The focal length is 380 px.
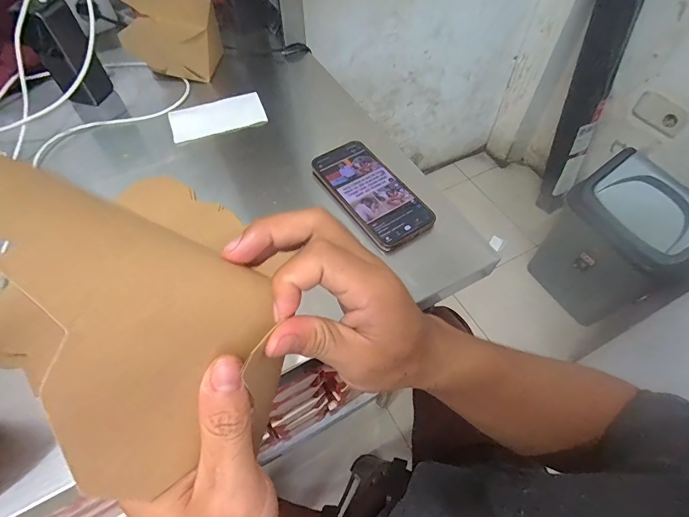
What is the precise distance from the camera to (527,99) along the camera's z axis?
1417 mm

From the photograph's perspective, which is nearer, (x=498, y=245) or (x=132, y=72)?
(x=132, y=72)

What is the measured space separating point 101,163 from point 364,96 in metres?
0.789

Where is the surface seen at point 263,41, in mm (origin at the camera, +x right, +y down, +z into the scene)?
(-150, -400, 696)

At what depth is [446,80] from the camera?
129.7cm

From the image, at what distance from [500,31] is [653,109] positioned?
1.784 ft

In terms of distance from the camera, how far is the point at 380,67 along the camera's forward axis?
1127mm

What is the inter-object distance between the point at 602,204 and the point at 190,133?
1.036 metres

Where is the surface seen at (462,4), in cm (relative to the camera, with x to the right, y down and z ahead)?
(39.4, -84.7, 125.6)

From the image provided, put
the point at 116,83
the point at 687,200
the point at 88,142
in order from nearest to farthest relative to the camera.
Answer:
the point at 88,142
the point at 116,83
the point at 687,200

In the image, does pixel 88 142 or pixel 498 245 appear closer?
pixel 88 142

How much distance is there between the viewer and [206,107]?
1.835 ft

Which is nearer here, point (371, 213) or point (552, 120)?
point (371, 213)

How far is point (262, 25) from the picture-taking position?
685mm

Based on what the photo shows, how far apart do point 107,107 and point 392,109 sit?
36.02 inches

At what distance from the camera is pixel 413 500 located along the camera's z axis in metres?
0.329

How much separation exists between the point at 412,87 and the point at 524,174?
2.372ft

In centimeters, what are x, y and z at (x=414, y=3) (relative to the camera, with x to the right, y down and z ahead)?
(18.4, -67.0, 99.1)

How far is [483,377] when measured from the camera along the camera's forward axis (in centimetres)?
26.4

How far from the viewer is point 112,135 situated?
632 mm

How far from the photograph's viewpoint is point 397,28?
1045 mm

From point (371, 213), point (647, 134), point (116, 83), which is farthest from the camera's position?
point (647, 134)

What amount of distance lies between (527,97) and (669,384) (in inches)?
42.06
